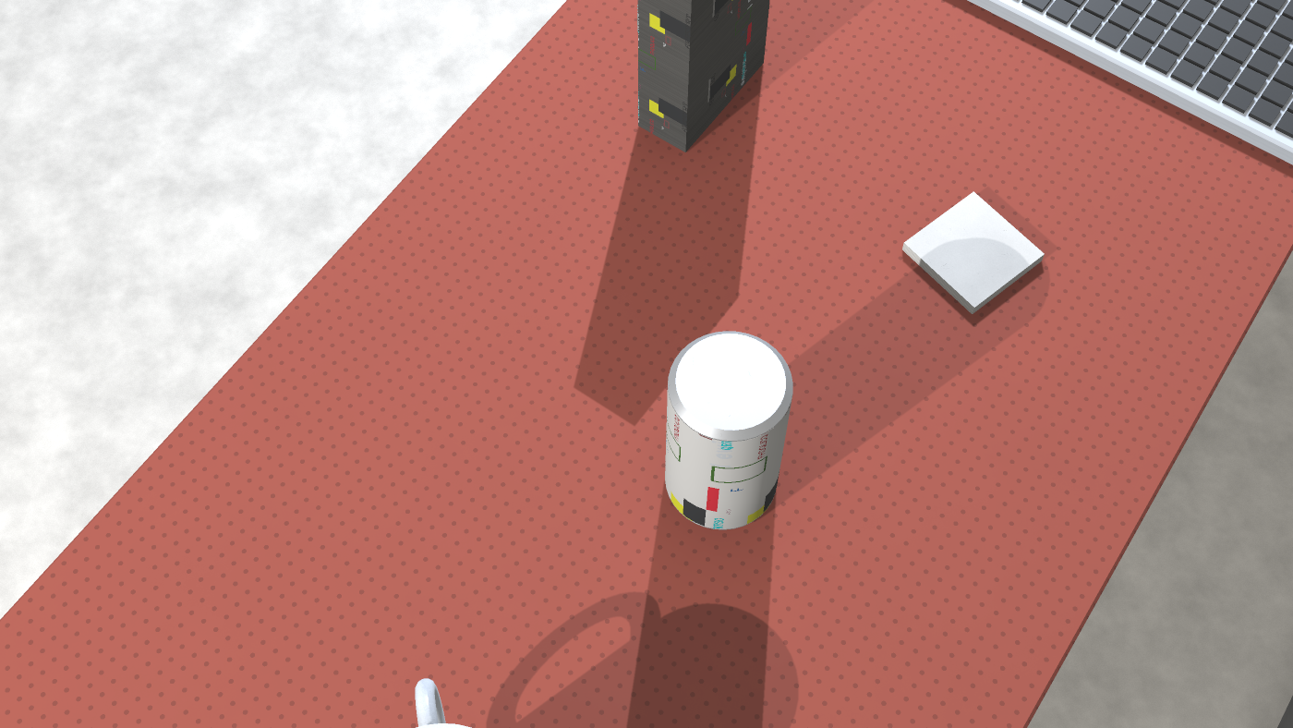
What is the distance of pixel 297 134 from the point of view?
1892 millimetres

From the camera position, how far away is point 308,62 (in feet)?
6.39

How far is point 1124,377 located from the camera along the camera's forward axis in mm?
972

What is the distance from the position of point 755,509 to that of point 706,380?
0.11m

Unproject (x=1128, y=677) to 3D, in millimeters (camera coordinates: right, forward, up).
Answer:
(475, 1562, -309)

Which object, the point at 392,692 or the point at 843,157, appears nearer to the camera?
the point at 392,692

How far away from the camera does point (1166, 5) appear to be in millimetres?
1098

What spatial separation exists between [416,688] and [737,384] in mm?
225

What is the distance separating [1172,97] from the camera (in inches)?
42.12

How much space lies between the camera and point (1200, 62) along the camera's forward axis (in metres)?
1.07

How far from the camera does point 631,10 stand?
3.666 feet

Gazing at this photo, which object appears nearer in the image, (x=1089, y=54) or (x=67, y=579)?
(x=67, y=579)

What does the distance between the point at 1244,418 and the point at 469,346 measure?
3.435ft

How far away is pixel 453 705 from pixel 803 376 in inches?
11.37

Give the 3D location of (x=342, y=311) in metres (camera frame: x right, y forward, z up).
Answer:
(-0.191, 0.994, 0.033)

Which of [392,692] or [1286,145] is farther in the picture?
[1286,145]

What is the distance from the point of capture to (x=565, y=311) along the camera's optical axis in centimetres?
99.4
